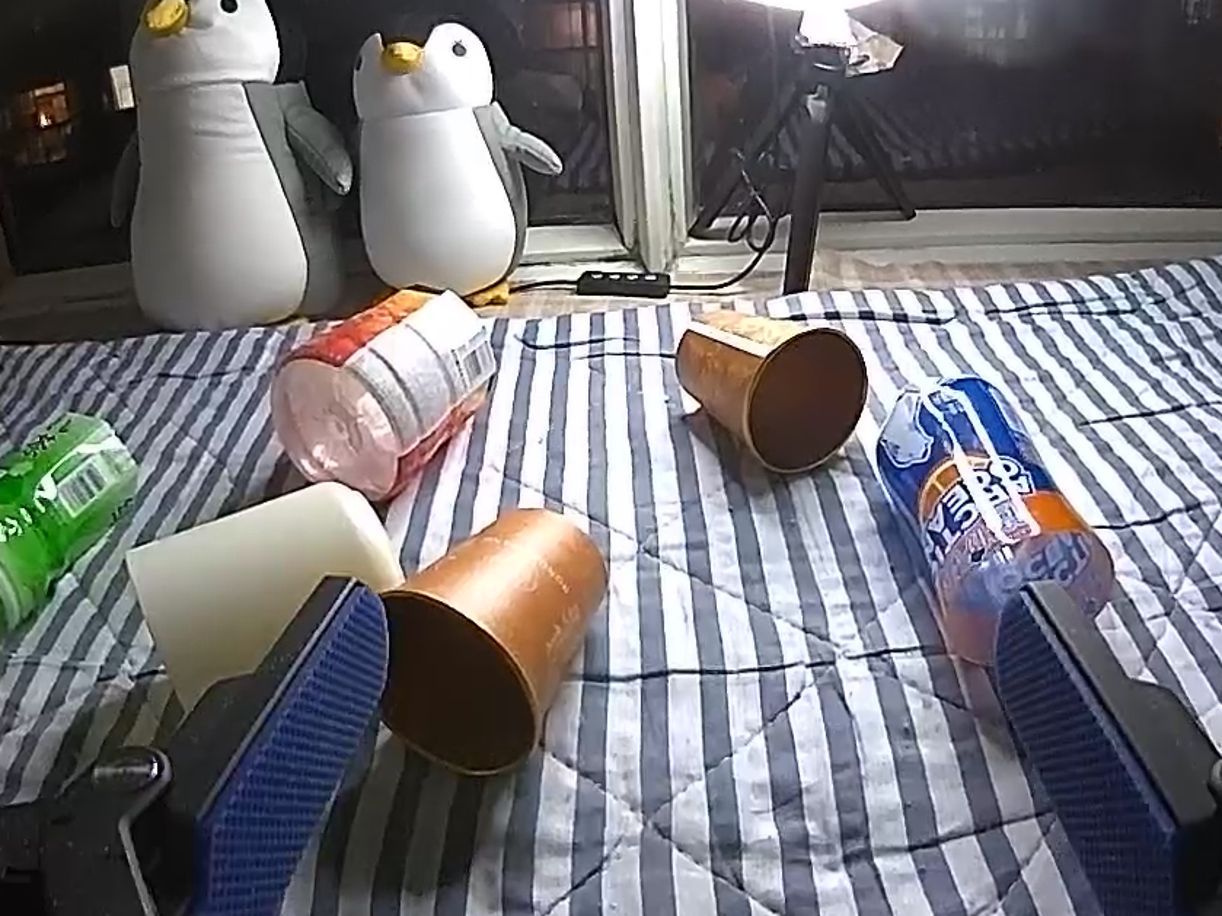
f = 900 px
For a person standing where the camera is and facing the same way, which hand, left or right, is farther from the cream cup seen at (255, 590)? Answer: right
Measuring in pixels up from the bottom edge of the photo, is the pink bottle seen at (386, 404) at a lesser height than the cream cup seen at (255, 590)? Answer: no
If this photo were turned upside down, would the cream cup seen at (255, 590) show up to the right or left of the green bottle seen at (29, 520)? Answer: left
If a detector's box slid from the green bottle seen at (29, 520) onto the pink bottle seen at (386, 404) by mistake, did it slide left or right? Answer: right
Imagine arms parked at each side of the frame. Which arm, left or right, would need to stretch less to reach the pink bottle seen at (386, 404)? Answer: left
